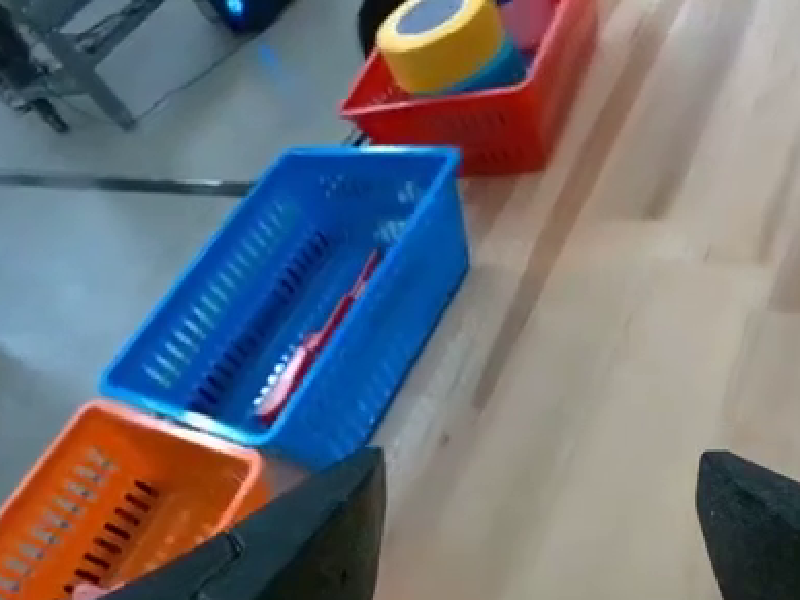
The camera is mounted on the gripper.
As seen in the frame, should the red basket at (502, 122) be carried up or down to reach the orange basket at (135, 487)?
down
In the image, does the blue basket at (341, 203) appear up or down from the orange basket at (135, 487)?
up
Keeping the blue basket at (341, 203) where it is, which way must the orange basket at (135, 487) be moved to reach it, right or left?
right
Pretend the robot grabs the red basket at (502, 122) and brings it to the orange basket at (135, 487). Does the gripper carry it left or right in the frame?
left
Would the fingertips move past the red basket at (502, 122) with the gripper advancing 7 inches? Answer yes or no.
no
